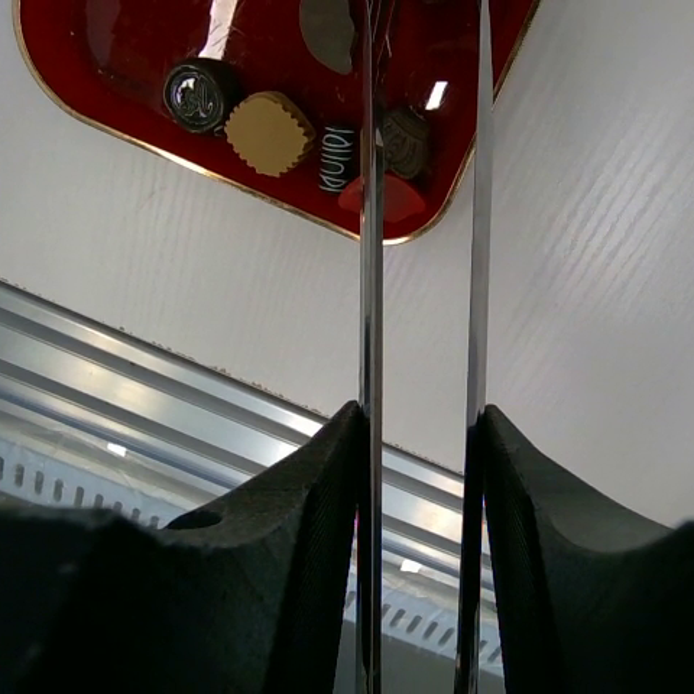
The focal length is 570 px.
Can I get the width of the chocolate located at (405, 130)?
roughly 1.6 cm

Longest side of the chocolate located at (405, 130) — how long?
roughly 2.6 cm

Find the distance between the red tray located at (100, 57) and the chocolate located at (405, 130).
roughly 12.2 cm

